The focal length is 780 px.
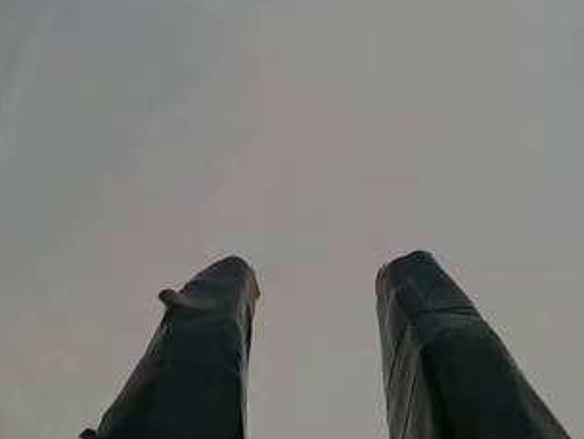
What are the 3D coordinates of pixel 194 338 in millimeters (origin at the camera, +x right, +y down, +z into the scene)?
(-10, 12, 78)

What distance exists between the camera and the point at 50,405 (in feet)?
1.408

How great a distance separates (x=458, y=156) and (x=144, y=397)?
0.408 meters

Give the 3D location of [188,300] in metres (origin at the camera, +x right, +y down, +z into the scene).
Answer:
(-0.012, 0.009, 0.088)

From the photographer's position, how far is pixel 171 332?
0.080m

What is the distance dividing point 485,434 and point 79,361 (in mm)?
405

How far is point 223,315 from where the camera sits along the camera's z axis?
0.082 metres

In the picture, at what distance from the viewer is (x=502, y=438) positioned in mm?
69

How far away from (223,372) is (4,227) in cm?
51.2

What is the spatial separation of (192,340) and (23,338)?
0.427 m

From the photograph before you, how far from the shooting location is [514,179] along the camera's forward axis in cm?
43.8

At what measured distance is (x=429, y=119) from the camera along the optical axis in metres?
0.489

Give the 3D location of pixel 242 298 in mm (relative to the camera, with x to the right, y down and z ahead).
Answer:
(-6, 9, 88)

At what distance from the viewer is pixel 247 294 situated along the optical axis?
9.3cm

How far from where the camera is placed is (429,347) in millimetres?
79

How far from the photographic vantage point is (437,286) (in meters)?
0.094
